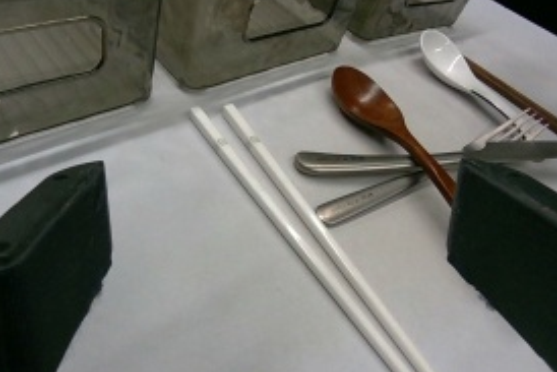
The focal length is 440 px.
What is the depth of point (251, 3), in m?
0.251
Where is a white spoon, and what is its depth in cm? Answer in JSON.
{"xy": [444, 59], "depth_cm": 36.5}
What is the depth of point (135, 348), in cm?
16.2
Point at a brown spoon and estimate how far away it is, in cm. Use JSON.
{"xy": [364, 100], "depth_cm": 28.7}
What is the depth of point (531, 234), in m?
0.073
